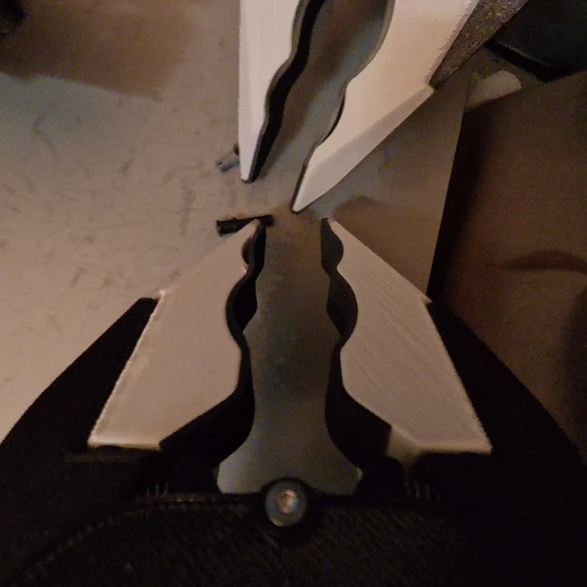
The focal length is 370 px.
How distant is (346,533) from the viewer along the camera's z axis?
0.052 metres

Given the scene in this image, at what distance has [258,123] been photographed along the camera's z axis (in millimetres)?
133

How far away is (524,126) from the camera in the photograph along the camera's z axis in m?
0.190

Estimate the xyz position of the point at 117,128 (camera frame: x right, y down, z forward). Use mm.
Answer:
(-76, -72, 156)

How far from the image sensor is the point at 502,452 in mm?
65

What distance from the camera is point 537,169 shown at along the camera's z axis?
176 millimetres

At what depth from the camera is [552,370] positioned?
0.471ft

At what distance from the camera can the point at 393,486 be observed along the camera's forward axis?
0.196 feet

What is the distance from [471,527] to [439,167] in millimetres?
169

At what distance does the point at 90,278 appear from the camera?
0.148 m

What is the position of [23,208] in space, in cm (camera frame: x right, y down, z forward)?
(-10.7, -3.5, 14.6)

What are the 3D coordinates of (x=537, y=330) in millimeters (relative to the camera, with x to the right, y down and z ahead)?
(95, 13, 148)

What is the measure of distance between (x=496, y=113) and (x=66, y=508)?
9.62 inches

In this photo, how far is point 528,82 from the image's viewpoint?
1.066 feet
